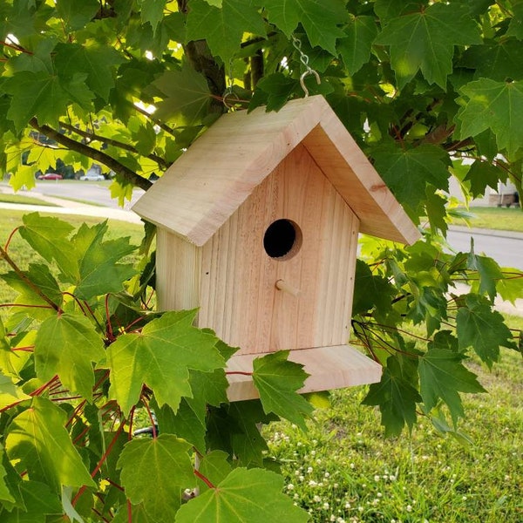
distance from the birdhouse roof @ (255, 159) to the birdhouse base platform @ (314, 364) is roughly 22.9 centimeters
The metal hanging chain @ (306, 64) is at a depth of 84.0 centimeters.
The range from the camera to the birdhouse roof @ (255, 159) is 83.5 centimeters.
